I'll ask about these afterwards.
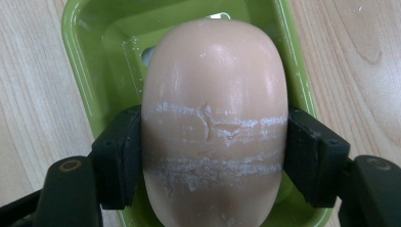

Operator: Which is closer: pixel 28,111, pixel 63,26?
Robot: Pixel 63,26
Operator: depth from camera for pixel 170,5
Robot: Around 10.7 cm
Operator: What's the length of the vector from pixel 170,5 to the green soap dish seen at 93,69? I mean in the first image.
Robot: Around 4.7 cm
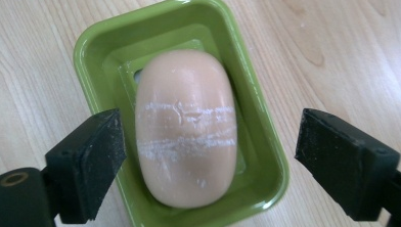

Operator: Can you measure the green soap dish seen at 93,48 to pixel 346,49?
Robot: Around 17.3 cm
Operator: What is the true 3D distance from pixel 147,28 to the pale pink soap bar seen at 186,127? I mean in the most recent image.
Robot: Around 6.4 cm
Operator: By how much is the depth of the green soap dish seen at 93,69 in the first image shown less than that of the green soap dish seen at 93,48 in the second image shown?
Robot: 2.9 cm
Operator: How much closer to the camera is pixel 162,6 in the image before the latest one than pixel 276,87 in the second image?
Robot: 5.3 cm
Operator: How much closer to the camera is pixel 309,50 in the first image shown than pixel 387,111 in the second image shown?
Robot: 3.7 cm
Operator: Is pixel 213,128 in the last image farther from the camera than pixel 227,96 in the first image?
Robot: Yep
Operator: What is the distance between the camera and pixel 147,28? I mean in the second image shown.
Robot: Around 12.9 cm
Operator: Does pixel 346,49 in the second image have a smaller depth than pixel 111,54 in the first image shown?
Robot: Nope
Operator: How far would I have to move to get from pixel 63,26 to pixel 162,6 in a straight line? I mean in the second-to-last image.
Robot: Around 4.5 cm
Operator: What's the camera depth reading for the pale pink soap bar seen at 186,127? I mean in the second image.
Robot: Around 11.2 cm
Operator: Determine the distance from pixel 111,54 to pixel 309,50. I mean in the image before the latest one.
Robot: Around 10.7 cm
